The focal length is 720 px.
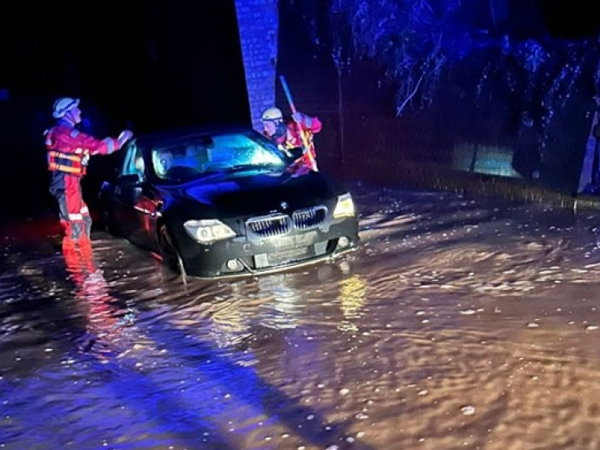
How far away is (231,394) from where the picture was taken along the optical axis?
4514 mm

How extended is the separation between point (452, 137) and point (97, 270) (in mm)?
4979

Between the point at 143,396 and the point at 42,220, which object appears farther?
the point at 42,220

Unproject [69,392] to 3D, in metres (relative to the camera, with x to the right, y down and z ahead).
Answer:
(-1.50, 1.09, 4.78)

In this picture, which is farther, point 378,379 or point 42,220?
point 42,220

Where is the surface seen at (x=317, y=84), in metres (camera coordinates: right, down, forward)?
(0.29, -2.31, 11.74)

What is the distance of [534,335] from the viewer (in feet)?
16.1

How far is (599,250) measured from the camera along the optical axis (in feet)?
21.6

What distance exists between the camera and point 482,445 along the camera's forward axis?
367cm

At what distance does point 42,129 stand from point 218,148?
724 inches

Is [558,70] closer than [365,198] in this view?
Yes

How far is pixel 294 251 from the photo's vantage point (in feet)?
21.6

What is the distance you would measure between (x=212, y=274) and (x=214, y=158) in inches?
66.6

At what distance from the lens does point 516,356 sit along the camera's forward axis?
461 cm

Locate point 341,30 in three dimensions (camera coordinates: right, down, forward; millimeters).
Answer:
(650, -3026, 11101)

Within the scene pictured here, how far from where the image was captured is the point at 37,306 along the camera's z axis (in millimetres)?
6659

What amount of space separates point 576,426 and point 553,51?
5966mm

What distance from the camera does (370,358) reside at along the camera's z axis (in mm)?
4800

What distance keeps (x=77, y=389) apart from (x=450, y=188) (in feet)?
20.8

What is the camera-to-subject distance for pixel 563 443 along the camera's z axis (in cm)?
361

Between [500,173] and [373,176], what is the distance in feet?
8.19

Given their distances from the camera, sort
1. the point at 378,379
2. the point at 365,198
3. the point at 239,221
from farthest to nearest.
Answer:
1. the point at 365,198
2. the point at 239,221
3. the point at 378,379

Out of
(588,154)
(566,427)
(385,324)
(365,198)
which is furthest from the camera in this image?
(365,198)
